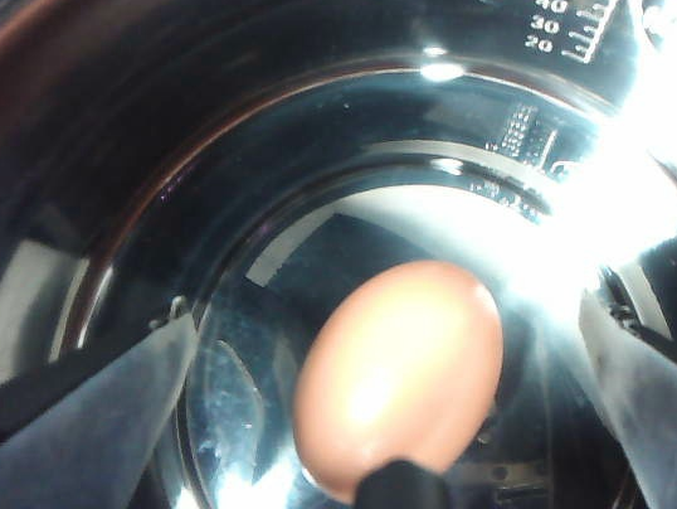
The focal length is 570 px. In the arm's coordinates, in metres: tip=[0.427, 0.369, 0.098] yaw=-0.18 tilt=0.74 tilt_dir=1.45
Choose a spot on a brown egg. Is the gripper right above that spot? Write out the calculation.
Brown egg: at (402, 377)
Where the gripper would land: (392, 314)
Gap right in the image ≈ 0.003 m
Gap up in the image ≈ -0.016 m
Image right, in the arm's axes = (cos(yaw), sin(yaw)) = (cos(-0.18), sin(-0.18)) = (0.984, -0.179)
Image up, in the arm's axes = (-sin(yaw), cos(yaw)) = (0.179, 0.984)
Move = gap right * image right + gap up * image up = 0.003 * (0.984, -0.179) + (-0.016) * (0.179, 0.984) = (0.000, -0.016) m
Target = tip + move = (0.427, 0.369) + (0.000, -0.016) = (0.427, 0.353) m
Distance to move = sqrt(0.000^2 + (-0.016)^2) = 0.016 m
Lined up (within 0.02 m)? 0.016 < 0.02, so yes
